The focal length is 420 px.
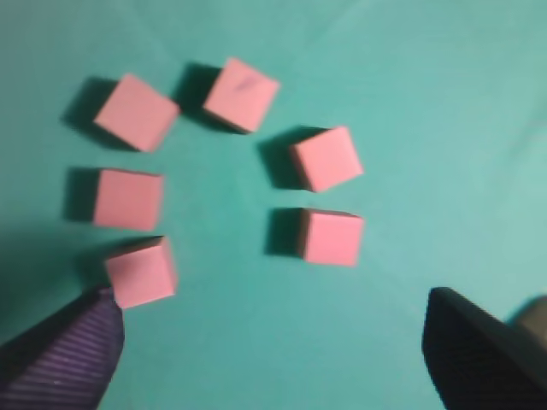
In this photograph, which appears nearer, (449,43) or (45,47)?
(45,47)

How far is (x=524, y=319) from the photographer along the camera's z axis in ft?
0.960

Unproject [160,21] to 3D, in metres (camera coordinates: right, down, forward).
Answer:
(-0.068, -0.100, 0.251)

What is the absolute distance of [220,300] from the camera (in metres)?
0.268

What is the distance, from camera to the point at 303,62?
0.873 feet

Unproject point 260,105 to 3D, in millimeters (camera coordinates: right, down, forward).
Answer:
(-8, -47, 233)

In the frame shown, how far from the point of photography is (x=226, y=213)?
26.5 centimetres

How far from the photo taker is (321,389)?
286 mm

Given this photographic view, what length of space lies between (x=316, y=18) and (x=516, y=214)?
0.630 feet

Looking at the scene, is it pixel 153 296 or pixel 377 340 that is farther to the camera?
pixel 377 340

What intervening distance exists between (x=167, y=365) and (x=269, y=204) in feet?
0.395

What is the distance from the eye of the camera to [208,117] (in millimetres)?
259

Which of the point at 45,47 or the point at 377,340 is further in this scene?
the point at 377,340

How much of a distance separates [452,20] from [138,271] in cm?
25.0

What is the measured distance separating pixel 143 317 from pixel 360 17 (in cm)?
23.3

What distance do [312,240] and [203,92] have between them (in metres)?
0.112

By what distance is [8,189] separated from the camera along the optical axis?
24.3cm

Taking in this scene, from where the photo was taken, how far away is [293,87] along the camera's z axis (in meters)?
0.266

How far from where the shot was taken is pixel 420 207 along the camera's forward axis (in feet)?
0.932

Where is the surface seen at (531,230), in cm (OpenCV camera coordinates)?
(18.0, 2.9, 29.7)

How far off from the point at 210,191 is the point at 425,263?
154 millimetres
